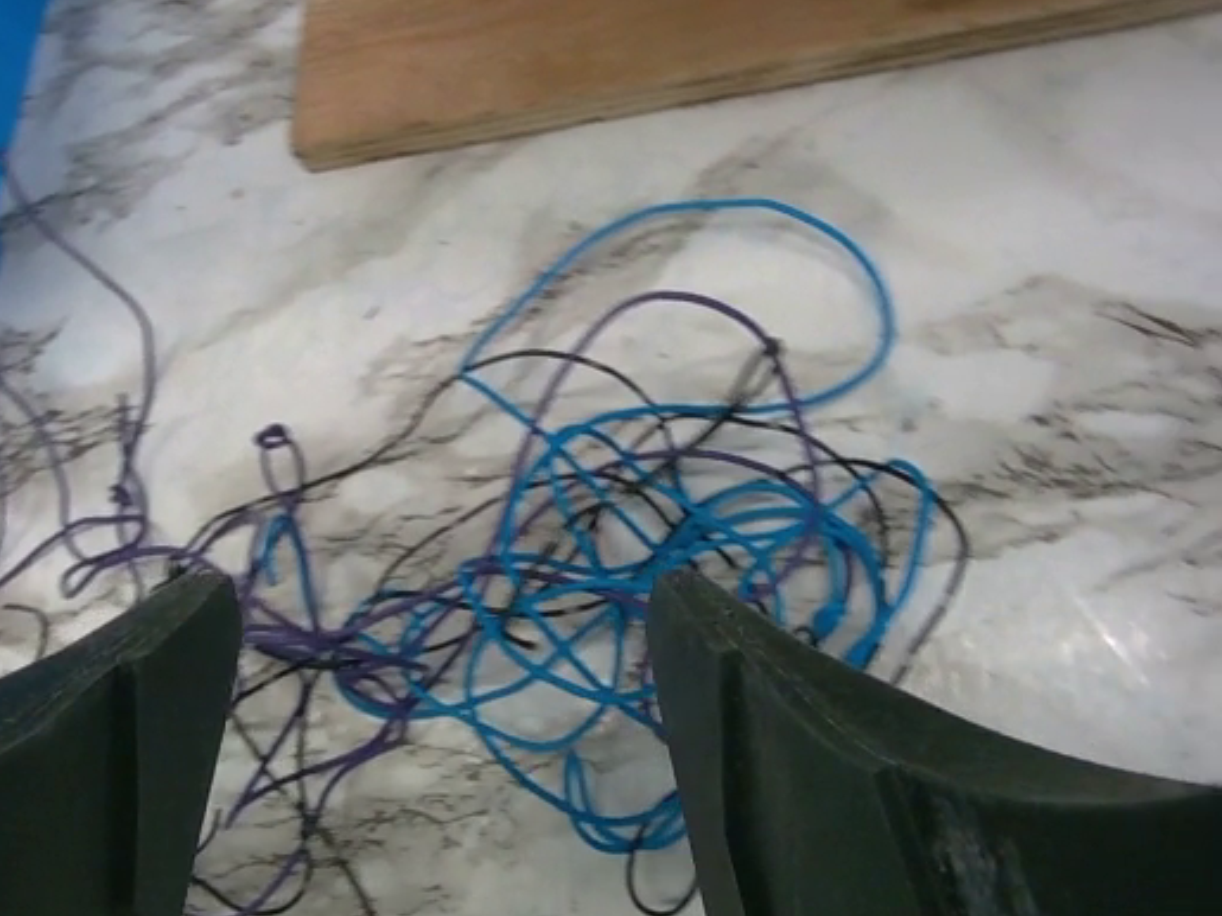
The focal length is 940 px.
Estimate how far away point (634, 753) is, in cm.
21.2
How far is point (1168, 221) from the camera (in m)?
0.206
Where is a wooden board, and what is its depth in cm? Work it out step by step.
Location: (468, 20)
Edge pixels: (304, 34), (1071, 34)
Size in pixels = 1071 − 304 = 767 px
Real size ≈ 21.2 cm
Distance from the camera = focal length × real size ÷ size in pixels = 940 × 21.2 ÷ 767 = 26.0 cm
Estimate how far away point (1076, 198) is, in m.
0.214
